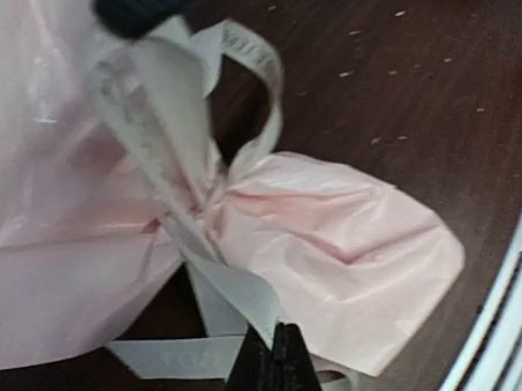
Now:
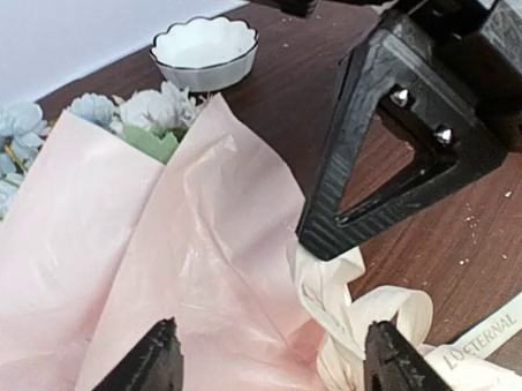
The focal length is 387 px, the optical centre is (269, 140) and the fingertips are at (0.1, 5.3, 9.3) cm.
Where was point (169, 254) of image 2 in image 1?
[16, 67]
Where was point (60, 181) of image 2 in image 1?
out of view
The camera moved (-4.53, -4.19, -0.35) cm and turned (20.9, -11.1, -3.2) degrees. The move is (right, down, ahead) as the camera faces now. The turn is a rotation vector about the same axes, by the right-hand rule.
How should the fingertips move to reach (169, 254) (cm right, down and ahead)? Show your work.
In image 1: (16, 67)
Lens distortion: too large to triangulate
Estimated depth ≈ 21.4 cm
Right of the camera ≈ -5.8 cm
Down from the camera ≈ 6.6 cm
Offset = (right, down, depth) - fingertips = (-5.8, 6.6, 21.4) - (0.1, 5.3, 9.3) = (-5.9, 1.3, 12.1) cm
Would the fingertips close on that exact spot? no
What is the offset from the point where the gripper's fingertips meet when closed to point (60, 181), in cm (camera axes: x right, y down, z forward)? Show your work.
In image 1: out of view, so can't triangulate
Estimated depth ≈ 22.0 cm
Right of the camera ≈ -13.2 cm
Down from the camera ≈ 2.6 cm
Offset = (right, down, depth) - fingertips = (-13.2, 2.6, 22.0) - (0.1, 5.3, 9.3) = (-13.3, -2.7, 12.7) cm
Would the fingertips close on that exact spot? no
